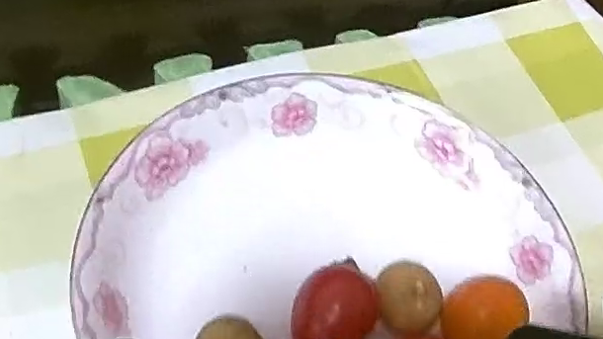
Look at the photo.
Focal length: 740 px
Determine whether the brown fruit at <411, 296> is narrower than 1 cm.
No
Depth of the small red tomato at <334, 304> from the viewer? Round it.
24 cm
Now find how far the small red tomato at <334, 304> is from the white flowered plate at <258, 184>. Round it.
7 cm
